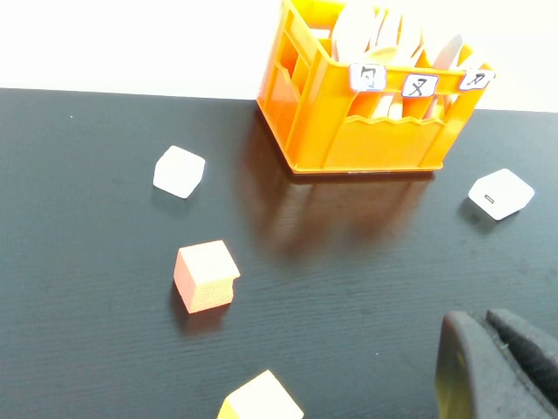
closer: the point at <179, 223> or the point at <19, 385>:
the point at <19, 385>
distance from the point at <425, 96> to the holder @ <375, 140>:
7cm
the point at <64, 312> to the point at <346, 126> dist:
32cm
